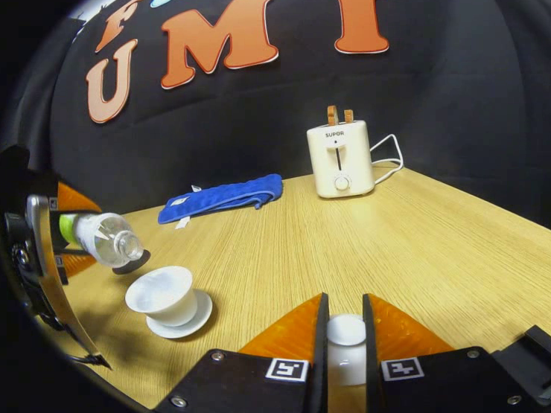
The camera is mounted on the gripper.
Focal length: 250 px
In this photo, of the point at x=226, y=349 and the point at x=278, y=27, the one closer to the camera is the point at x=226, y=349.
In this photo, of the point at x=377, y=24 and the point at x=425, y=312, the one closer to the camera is the point at x=425, y=312.
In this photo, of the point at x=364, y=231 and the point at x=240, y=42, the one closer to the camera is the point at x=364, y=231.
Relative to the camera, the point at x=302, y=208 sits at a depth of 49.5 cm.
